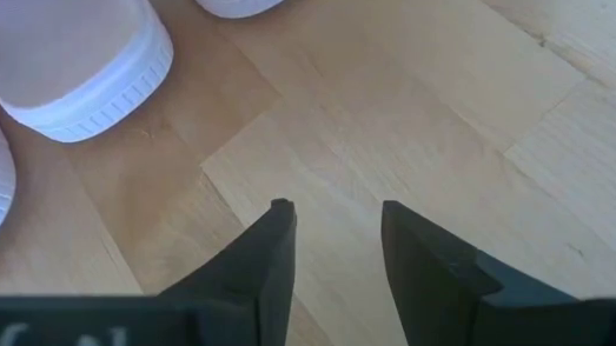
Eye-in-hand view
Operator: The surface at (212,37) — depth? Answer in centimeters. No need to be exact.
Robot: The surface at (212,37) sits about 18 cm away.
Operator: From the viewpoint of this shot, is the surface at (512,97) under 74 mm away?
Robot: No.
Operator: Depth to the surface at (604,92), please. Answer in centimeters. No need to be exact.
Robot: The camera is 15 cm from the surface at (604,92).
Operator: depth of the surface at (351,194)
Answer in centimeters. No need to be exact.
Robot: It's 15 cm away.
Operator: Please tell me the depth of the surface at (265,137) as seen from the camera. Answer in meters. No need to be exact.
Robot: 0.16 m, roughly.
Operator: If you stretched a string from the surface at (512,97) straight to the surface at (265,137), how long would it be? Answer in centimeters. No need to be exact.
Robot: Roughly 10 cm in a straight line.
